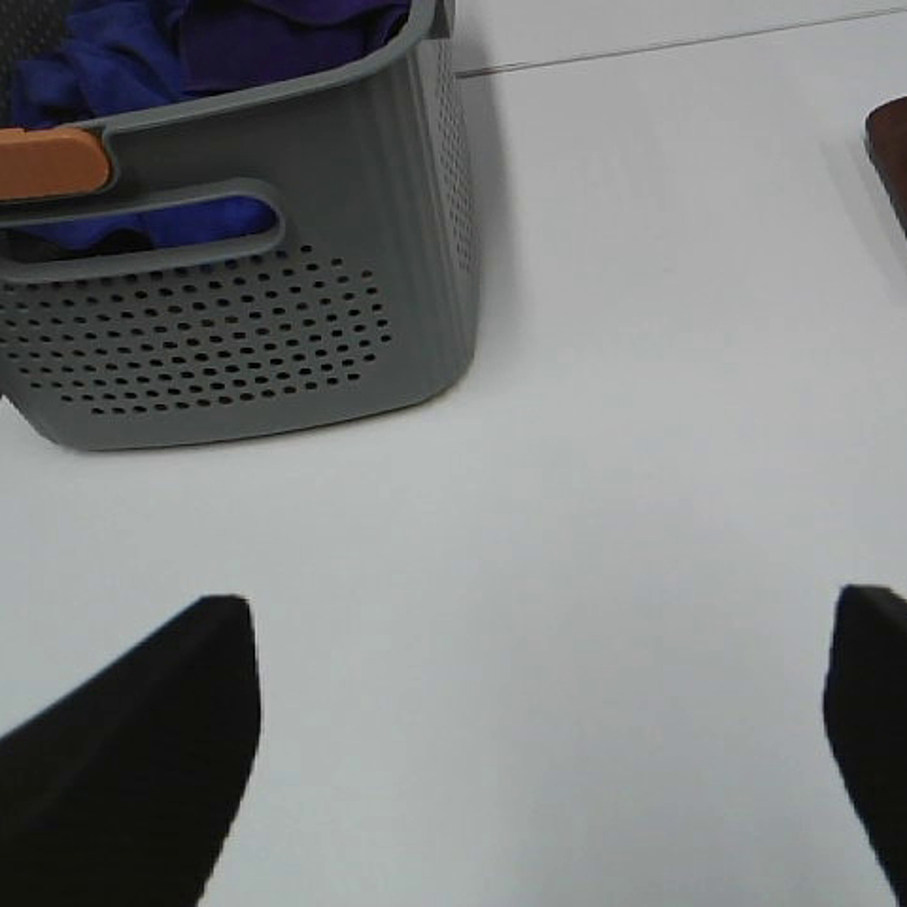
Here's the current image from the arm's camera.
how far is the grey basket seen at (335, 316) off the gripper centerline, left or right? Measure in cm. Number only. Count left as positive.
8.8
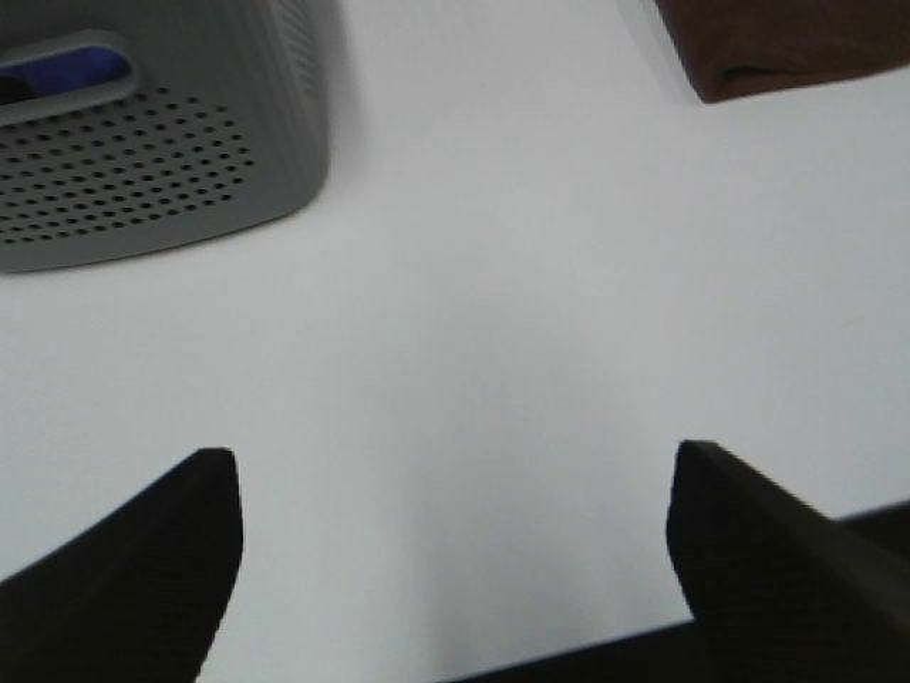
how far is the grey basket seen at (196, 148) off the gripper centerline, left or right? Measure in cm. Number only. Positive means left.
13.1
